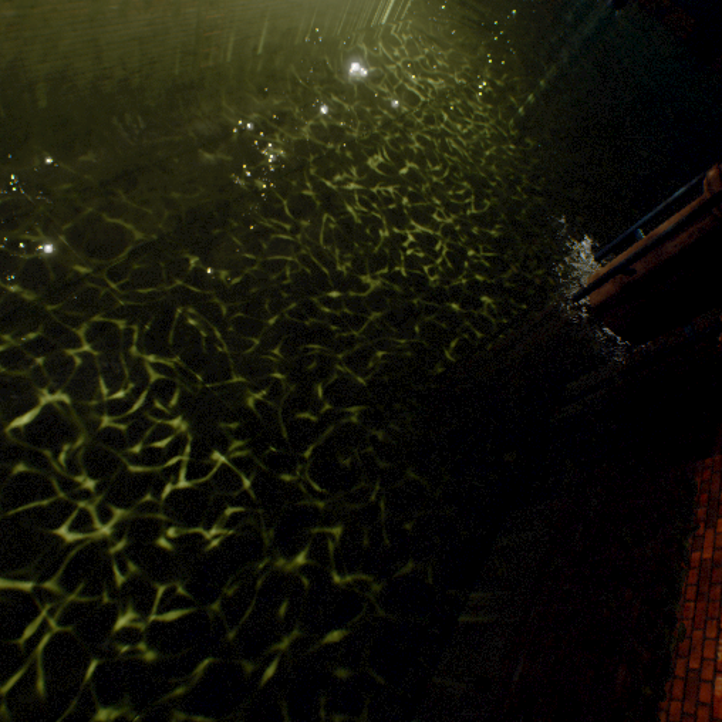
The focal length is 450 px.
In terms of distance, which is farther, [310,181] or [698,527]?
[310,181]

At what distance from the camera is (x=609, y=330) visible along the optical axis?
17.2 ft

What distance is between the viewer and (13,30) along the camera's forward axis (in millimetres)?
5938

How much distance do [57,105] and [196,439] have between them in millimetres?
5876

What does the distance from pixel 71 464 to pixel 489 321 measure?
8.37 m

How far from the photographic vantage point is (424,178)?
1245cm

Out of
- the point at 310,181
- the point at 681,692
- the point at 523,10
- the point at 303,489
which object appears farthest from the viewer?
the point at 523,10

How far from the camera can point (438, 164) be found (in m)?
12.8

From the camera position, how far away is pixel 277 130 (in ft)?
33.6

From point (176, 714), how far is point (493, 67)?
19.9 meters

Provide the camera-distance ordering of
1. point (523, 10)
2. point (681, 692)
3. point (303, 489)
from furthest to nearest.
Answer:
point (523, 10) > point (303, 489) > point (681, 692)

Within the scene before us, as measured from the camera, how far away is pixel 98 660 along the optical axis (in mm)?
5316

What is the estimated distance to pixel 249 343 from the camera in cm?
798

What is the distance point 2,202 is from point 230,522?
5.84 meters

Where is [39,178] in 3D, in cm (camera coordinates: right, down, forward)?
(-509, -289, 704)

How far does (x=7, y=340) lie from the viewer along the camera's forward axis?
247 inches

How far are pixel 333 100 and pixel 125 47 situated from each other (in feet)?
17.9

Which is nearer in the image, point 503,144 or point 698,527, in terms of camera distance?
point 698,527

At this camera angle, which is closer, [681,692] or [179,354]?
[681,692]

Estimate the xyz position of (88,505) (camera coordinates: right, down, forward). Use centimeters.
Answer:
(-359, 189, 599)

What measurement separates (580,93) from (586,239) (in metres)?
7.18

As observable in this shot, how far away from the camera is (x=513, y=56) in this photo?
16861 mm

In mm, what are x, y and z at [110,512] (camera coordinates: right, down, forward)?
(-3338, 2003, 6055)
